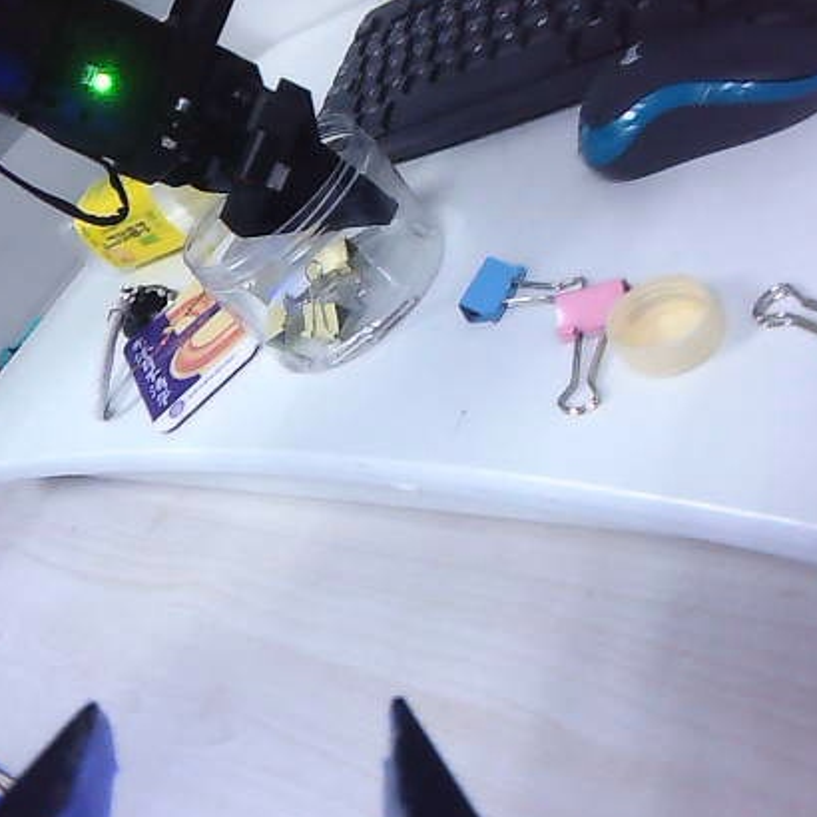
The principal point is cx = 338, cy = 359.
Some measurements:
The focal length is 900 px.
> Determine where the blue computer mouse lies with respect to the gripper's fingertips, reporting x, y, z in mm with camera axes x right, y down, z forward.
[132, -130, 221]
